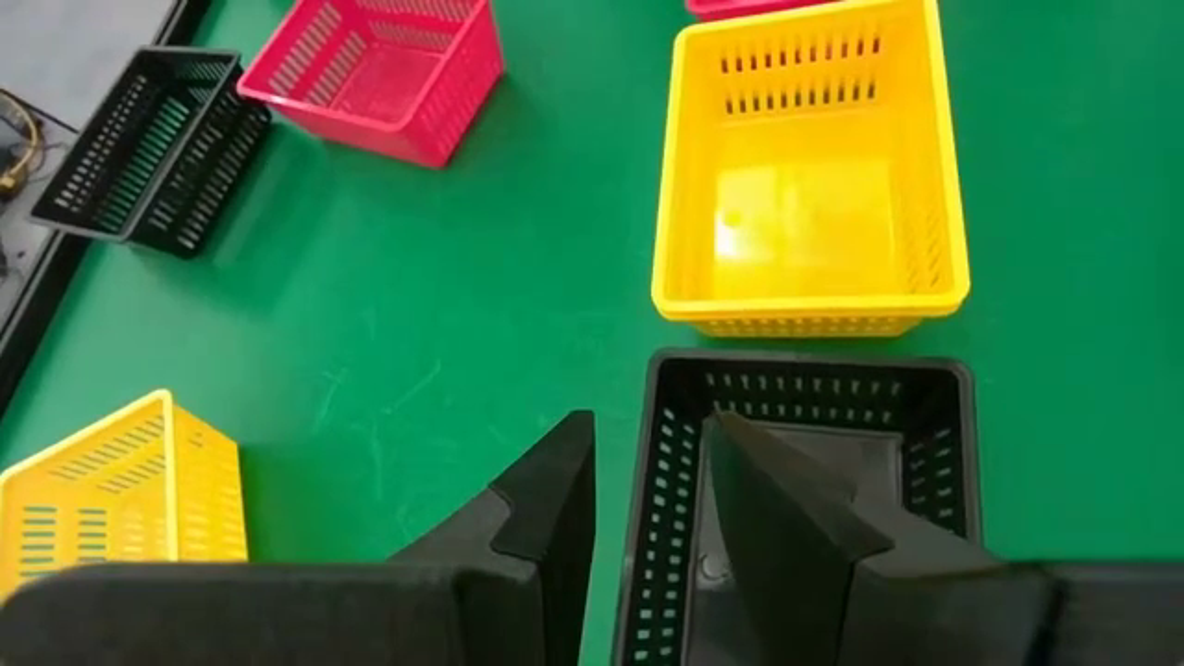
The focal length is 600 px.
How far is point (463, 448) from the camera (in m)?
0.315
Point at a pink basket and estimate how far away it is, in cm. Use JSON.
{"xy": [376, 71], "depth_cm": 44.7}
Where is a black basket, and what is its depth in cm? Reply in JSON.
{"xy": [137, 169], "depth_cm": 45.9}
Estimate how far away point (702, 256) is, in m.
0.298
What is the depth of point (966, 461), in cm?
19.7
